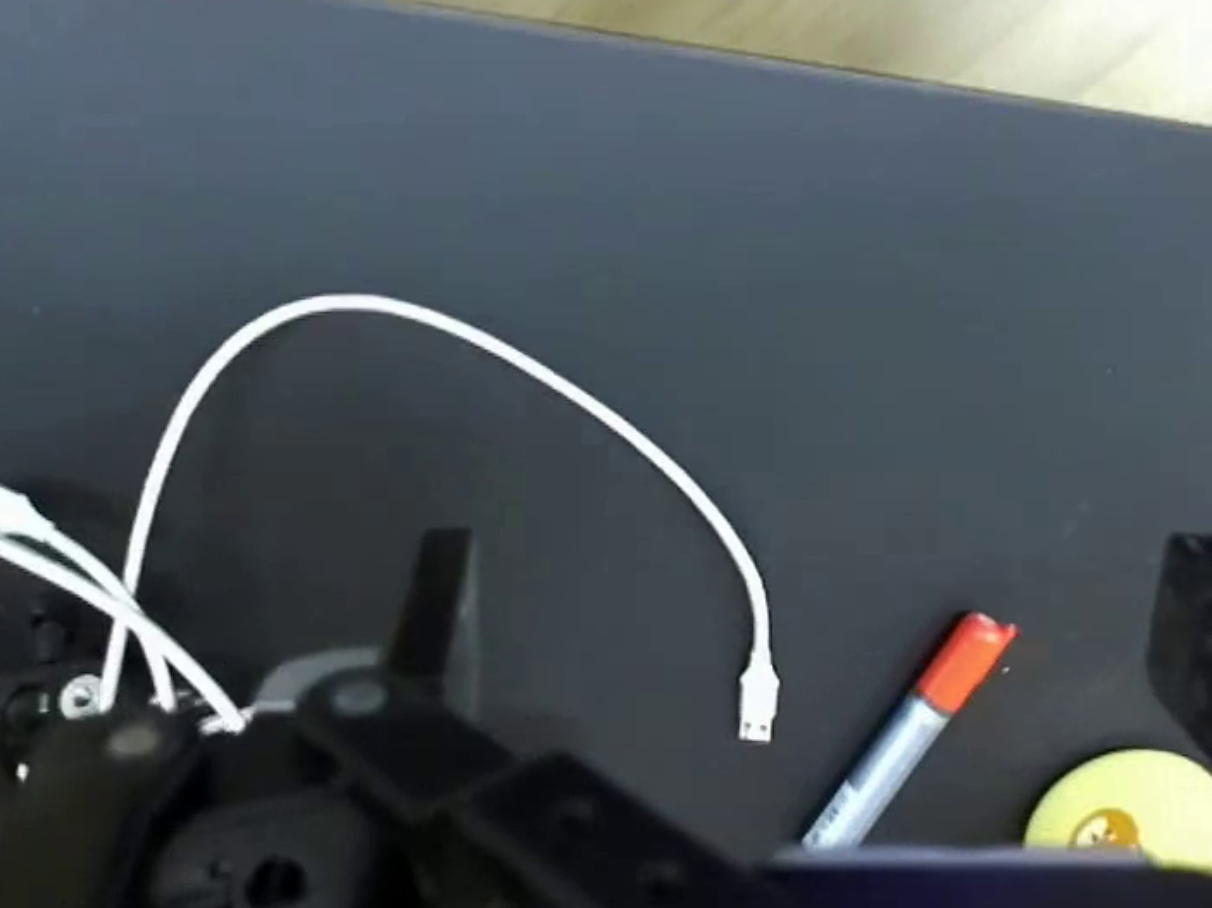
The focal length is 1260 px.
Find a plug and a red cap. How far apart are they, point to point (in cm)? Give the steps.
Plug: pixel (761, 686), depth ~ 48.4 cm
Red cap: pixel (974, 643), depth ~ 48.1 cm
Gap in the image plane ~ 8.3 cm
Depth gap = 48.4 - 48.1 = 0.3 cm
Straight-line distance = sqrt(gap in the image plane**2 + depth gap**2) = sqrt(8.3**2 + 0.3**2) = 8.3 cm
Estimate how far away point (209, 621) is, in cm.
46.2
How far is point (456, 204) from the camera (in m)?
0.422
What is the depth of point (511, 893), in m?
0.087
